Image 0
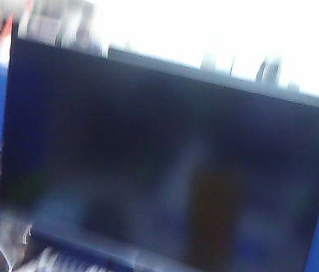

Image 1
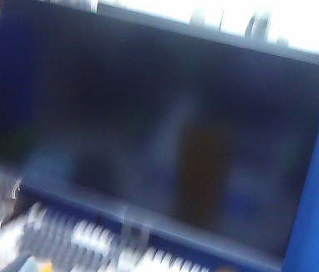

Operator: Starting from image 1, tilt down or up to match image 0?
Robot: up
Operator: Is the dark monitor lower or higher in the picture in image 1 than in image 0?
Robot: higher
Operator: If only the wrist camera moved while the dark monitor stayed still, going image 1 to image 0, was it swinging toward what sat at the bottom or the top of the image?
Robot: the top
